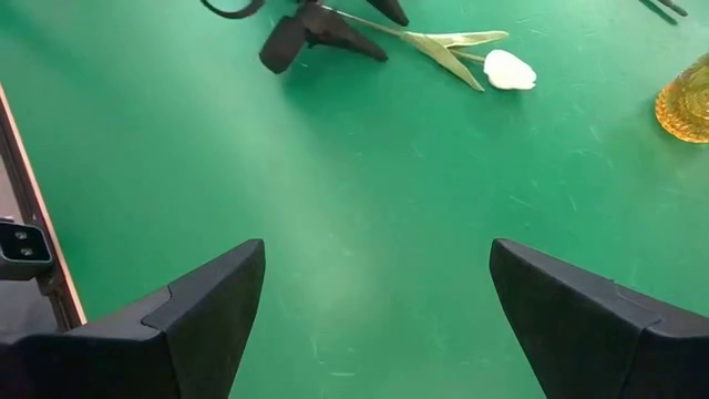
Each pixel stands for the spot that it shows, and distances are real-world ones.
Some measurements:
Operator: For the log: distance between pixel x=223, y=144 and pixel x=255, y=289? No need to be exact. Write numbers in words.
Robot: Three hundred three millimetres.
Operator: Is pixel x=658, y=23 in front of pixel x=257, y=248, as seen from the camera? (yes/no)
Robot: No.
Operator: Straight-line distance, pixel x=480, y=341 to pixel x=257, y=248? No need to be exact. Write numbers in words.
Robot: Two hundred fifty-three millimetres.
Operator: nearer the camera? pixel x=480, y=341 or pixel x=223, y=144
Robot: Pixel x=480, y=341.
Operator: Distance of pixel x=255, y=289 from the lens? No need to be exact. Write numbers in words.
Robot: Ninety-six millimetres.
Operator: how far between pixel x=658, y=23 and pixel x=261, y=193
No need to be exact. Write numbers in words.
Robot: Four hundred fifteen millimetres.
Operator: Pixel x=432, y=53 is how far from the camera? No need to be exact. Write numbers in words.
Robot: Three hundred sixty-one millimetres.
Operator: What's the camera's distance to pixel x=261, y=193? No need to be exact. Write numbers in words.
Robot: Three hundred forty-nine millimetres.
